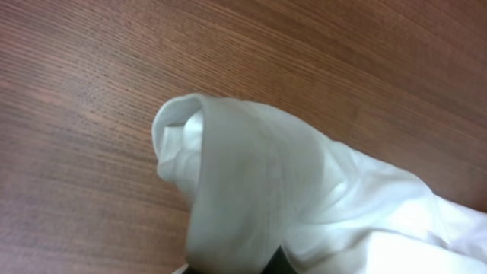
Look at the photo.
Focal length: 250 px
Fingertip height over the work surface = 94 millimeters
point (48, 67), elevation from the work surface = 0 millimeters
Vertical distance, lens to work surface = 184 millimeters
